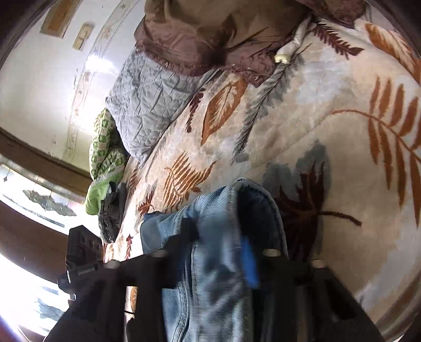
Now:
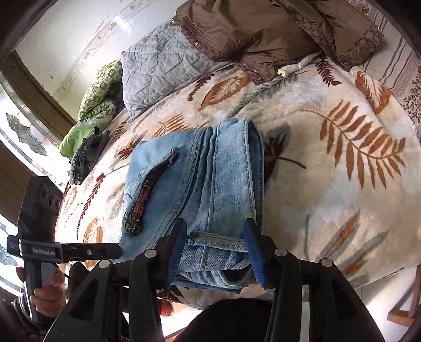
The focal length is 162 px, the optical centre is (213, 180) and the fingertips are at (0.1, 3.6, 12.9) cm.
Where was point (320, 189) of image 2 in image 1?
[383, 257]
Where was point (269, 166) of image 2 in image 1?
[309, 228]
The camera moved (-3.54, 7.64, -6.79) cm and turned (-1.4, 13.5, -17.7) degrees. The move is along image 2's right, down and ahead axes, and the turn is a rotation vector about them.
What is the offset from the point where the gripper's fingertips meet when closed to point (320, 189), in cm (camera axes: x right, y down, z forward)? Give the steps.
Match in image 1: (383, 257)
Lens distortion: too large to triangulate
Estimated depth ~ 15.3 cm
Right of the camera ~ 12.0 cm
Down from the camera ~ 1.0 cm
From the fingertips = (right, down, depth) - fingertips = (12.0, 1.0, 15.3) - (0.1, 3.6, 12.9) = (11.9, -2.6, 2.4) cm
If I closed now, would that point be between the fingertips? no
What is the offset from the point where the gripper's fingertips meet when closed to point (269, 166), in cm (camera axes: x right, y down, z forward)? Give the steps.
Match in image 1: (309, 228)
Lens distortion: too large to triangulate
Estimated depth ~ 20.0 cm
Right of the camera ~ 7.1 cm
Down from the camera ~ -1.9 cm
From the fingertips = (right, down, depth) - fingertips = (7.1, -1.9, 20.0) - (0.1, 3.6, 12.9) = (7.0, -5.5, 7.1) cm
If I closed now, would that point be between the fingertips? no
